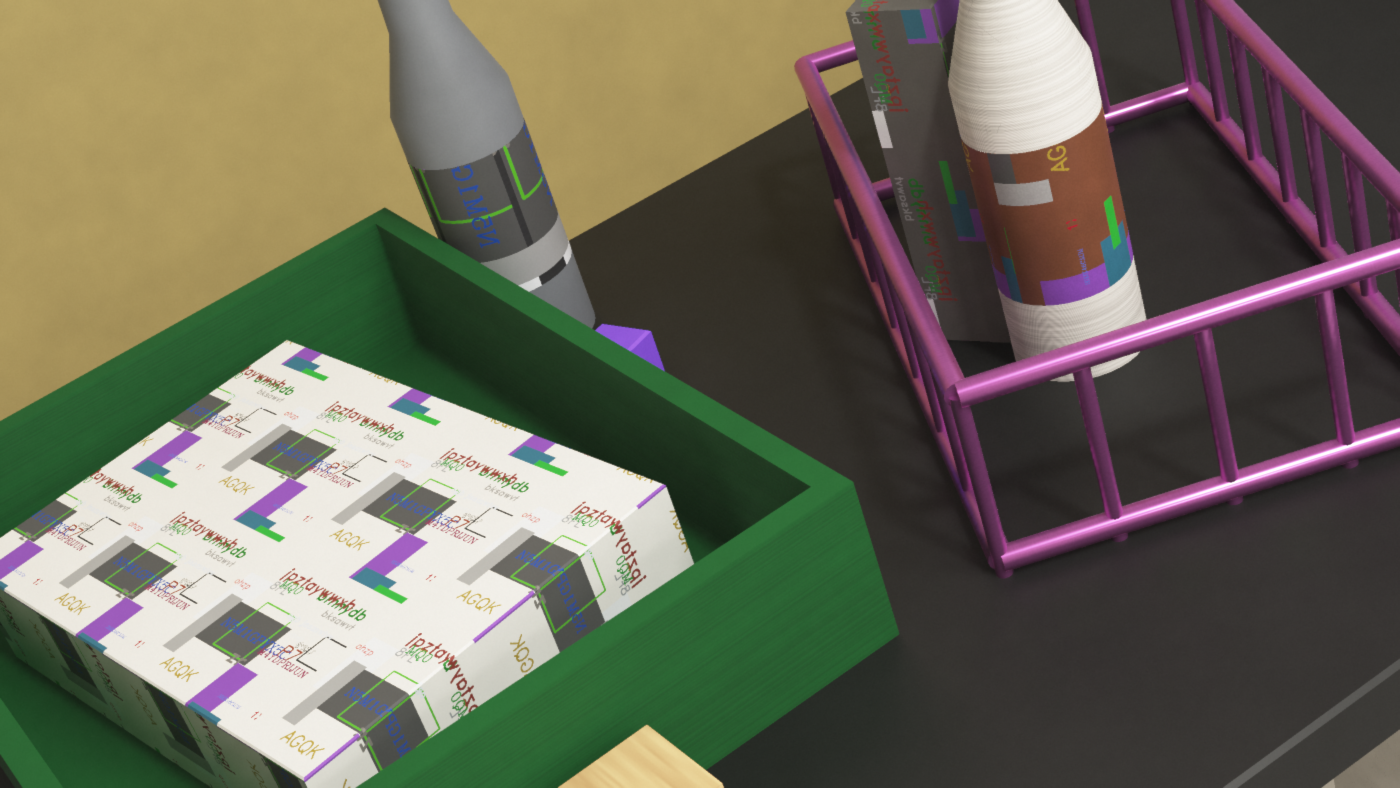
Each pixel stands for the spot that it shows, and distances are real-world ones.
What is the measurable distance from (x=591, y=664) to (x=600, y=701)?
1.6 centimetres

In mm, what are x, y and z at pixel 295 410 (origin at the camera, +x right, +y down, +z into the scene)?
(-185, 8, 1016)

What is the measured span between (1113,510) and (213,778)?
0.371 metres

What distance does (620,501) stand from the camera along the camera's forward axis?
88.2cm

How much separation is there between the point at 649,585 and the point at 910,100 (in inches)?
9.35

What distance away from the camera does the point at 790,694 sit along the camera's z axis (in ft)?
2.752

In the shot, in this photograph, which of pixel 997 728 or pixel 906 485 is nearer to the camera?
pixel 997 728

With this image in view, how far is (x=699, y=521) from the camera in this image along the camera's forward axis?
37.34 inches

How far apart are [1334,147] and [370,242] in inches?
18.73

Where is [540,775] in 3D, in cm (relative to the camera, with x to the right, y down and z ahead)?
(-5.6, 13.5, 78.4)

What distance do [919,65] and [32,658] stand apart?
472 millimetres

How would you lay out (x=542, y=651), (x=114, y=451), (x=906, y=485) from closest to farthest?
(x=542, y=651) < (x=906, y=485) < (x=114, y=451)

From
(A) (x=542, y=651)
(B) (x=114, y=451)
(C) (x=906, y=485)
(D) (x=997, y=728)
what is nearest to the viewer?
(D) (x=997, y=728)

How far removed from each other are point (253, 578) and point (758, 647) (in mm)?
224

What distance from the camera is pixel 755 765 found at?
0.822 metres

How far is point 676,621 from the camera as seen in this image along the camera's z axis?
0.796 metres

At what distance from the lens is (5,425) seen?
1.051 meters

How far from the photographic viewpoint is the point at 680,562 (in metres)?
0.899

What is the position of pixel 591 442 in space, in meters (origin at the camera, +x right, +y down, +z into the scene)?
(-0.050, 0.022, 1.014)

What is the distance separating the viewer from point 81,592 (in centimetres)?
93.9

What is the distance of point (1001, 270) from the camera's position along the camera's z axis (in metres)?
0.954
